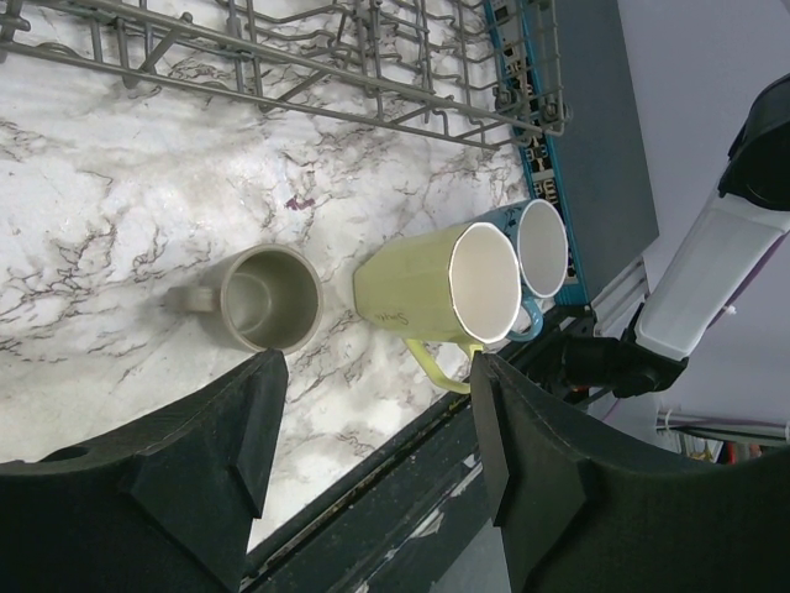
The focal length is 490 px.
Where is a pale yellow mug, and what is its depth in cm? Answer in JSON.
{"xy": [446, 284], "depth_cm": 30.4}
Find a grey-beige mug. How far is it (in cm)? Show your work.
Position in the image: (259, 299)
Endpoints: (166, 298), (321, 298)
Apparent size = 321 − 166 = 155 px
Real size ≈ 9.4 cm
Depth = focal length × real size / apparent size = 490 × 9.4 / 155 = 29.7 cm
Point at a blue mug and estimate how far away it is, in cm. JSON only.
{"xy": [533, 227], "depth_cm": 42.4}
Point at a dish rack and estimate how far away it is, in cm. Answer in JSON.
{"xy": [428, 68], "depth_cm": 46.2}
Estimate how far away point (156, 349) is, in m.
0.29
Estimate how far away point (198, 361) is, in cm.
30.4
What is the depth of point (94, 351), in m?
0.27
